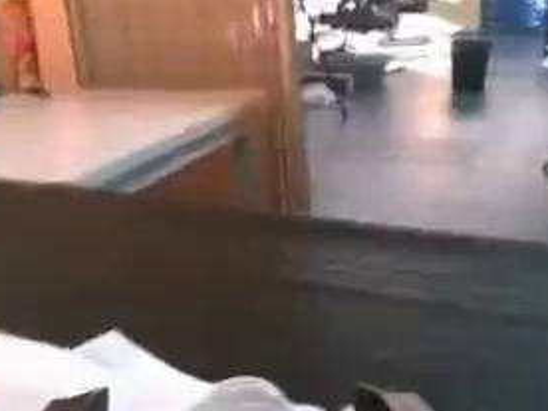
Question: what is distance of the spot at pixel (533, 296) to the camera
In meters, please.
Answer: 0.46 m

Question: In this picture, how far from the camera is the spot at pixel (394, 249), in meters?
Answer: 0.56 m

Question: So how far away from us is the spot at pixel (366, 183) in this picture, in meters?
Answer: 3.37 m

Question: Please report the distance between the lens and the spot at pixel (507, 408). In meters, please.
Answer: 0.35 m

